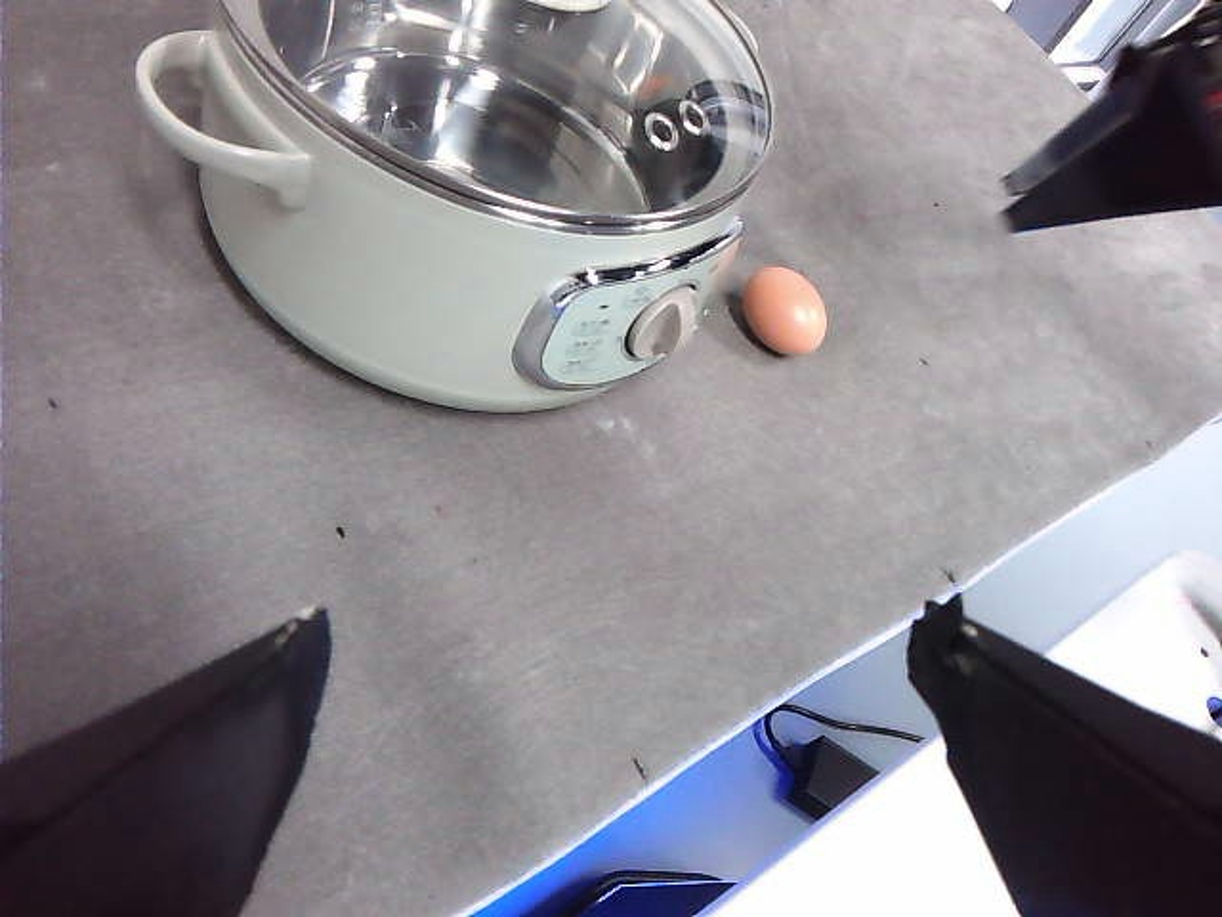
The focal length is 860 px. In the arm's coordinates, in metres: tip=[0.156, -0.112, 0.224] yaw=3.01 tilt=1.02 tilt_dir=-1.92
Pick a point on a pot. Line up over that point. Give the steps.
Pot: at (478, 195)
Spot straight below the gripper: (416, 893)
Error right in the picture ≈ -0.026 m (measured in the arm's xy plane; from this camera angle, the point appears right of the landing spot)
Error up in the picture ≈ 0.193 m
Picture right, in the arm's axes = (cos(yaw), sin(yaw)) = (cos(3.01), sin(3.01)) = (-0.991, 0.131)
Picture up, in the arm's axes = (-sin(yaw), cos(yaw)) = (-0.131, -0.991)
Move = error right * picture right + error up * picture up = -0.026 * (-0.991, 0.131) + 0.193 * (-0.131, -0.991) = (0.000, -0.195) m
Goal = tip + move = (0.156, -0.112) + (0.000, -0.195) = (0.156, -0.307) m
Length of the move = sqrt(0.000^2 + (-0.195)^2) = 0.195 m
Lined up before the move (within 0.02 m)? 0.195 >= 0.02, so no
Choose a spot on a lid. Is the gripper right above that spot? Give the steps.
Lid: at (596, 115)
Spot straight below the gripper: (416, 893)
Error right in the picture ≈ 0.034 m
Error up in the picture ≈ 0.362 m
Picture right, in the arm's axes = (cos(yaw), sin(yaw)) = (cos(3.01), sin(3.01)) = (-0.991, 0.131)
Picture up, in the arm's axes = (-sin(yaw), cos(yaw)) = (-0.131, -0.991)
Move = error right * picture right + error up * picture up = 0.034 * (-0.991, 0.131) + 0.362 * (-0.131, -0.991) = (-0.081, -0.354) m
Goal = tip + move = (0.156, -0.112) + (-0.081, -0.354) = (0.075, -0.466) m
Length of the move = sqrt((-0.081)^2 + (-0.354)^2) = 0.363 m
Lined up (within 0.02 m)? 0.363 >= 0.02, so no
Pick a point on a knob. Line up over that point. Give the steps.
Knob: at (663, 325)
Spot straight below the gripper: (416, 893)
Error right in the picture ≈ 0.066 m
Error up in the picture ≈ 0.217 m
Picture right, in the arm's axes = (cos(yaw), sin(yaw)) = (cos(3.01), sin(3.01)) = (-0.991, 0.131)
Picture up, in the arm's axes = (-sin(yaw), cos(yaw)) = (-0.131, -0.991)
Move = error right * picture right + error up * picture up = 0.066 * (-0.991, 0.131) + 0.217 * (-0.131, -0.991) = (-0.094, -0.206) m
Goal = tip + move = (0.156, -0.112) + (-0.094, -0.206) = (0.062, -0.318) m
Length of the move = sqrt((-0.094)^2 + (-0.206)^2) = 0.226 m
Lined up before the move (within 0.02 m)? 0.226 >= 0.02, so no
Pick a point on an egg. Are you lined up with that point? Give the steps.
Egg: at (783, 304)
Spot straight below the gripper: (416, 893)
Error right in the picture ≈ 0.168 m
Error up in the picture ≈ 0.318 m
Picture right, in the arm's axes = (cos(yaw), sin(yaw)) = (cos(3.01), sin(3.01)) = (-0.991, 0.131)
Picture up, in the arm's axes = (-sin(yaw), cos(yaw)) = (-0.131, -0.991)
Move = error right * picture right + error up * picture up = 0.168 * (-0.991, 0.131) + 0.318 * (-0.131, -0.991) = (-0.208, -0.293) m
Goal = tip + move = (0.156, -0.112) + (-0.208, -0.293) = (-0.052, -0.405) m
Length of the move = sqrt((-0.208)^2 + (-0.293)^2) = 0.359 m
Lined up (within 0.02 m)? 0.359 >= 0.02, so no
